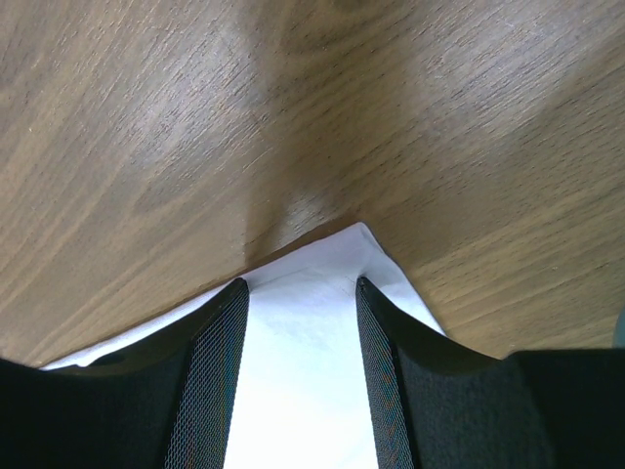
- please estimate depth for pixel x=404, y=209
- approximately 0.13 meters
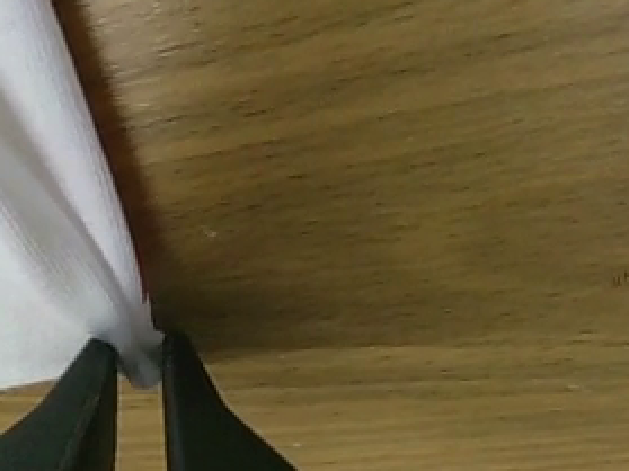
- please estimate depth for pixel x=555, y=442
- approximately 0.15 meters
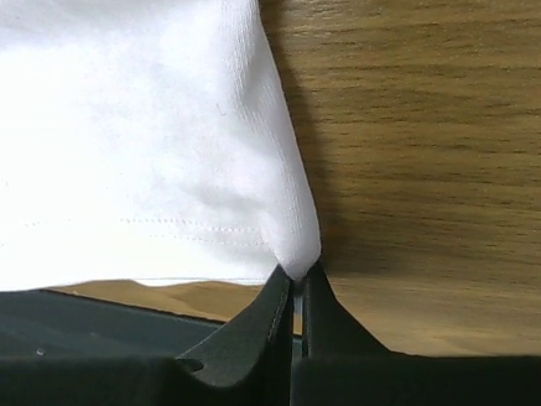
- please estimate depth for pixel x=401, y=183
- approximately 0.11 meters
